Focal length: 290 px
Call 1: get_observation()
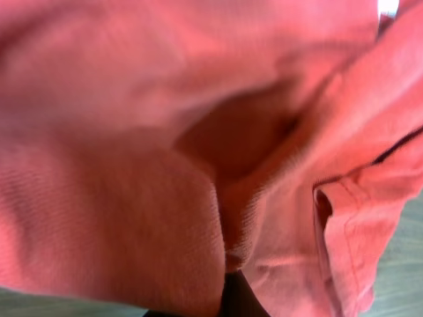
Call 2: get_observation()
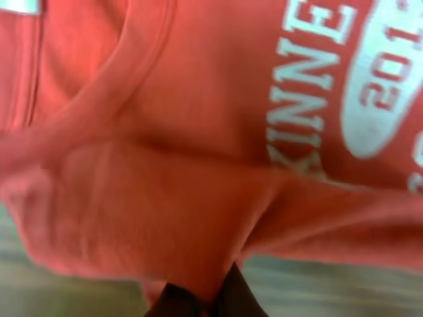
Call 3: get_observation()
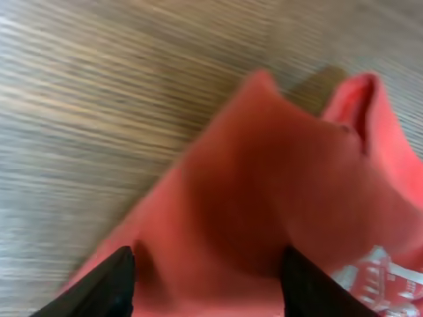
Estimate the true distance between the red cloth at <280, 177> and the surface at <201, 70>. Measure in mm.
60 millimeters
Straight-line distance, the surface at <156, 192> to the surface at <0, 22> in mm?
88 millimeters
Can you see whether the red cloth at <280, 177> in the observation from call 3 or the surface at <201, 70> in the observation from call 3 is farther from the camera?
The surface at <201, 70> in the observation from call 3
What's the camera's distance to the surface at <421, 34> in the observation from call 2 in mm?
183 millimeters
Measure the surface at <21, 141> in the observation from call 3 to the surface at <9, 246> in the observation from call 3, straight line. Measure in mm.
48 millimeters
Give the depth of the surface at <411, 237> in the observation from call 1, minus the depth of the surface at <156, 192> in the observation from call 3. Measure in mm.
69 millimeters
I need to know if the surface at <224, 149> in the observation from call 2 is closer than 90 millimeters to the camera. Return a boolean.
False
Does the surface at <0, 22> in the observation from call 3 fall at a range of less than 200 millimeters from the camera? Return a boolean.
True
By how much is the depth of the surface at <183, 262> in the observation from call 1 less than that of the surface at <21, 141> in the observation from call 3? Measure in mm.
41 millimeters
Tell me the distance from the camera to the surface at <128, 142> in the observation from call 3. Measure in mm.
128 millimeters
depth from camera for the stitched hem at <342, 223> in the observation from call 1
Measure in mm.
119 millimeters
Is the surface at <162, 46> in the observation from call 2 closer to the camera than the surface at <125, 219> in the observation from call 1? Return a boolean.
False
